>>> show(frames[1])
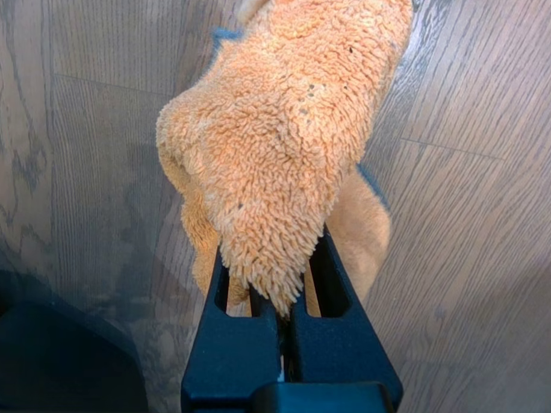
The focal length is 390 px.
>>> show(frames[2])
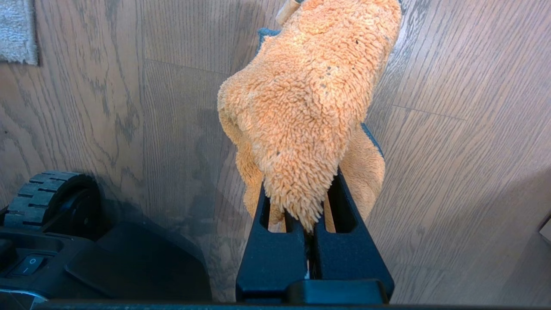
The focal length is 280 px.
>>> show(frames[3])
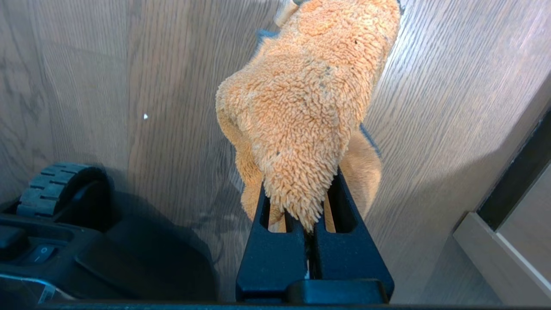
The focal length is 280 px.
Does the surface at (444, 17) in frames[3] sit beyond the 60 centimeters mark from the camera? no
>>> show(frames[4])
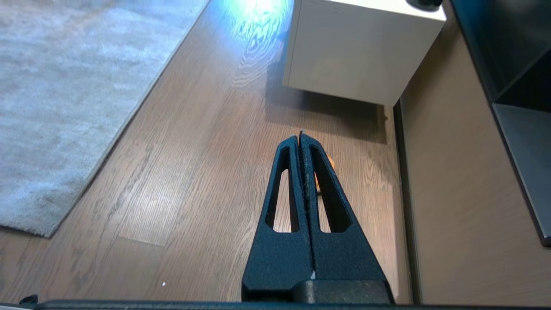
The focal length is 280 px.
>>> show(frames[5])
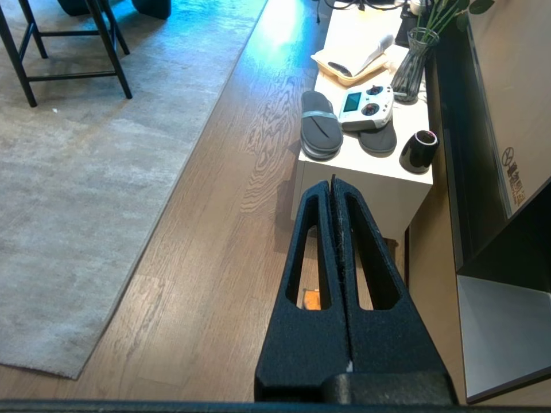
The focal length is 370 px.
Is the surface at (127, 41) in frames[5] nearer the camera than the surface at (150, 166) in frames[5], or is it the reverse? the surface at (150, 166) in frames[5]
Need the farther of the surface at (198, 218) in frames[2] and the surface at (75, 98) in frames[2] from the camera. the surface at (198, 218) in frames[2]
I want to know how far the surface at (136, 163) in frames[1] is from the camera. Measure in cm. 43.7 centimeters
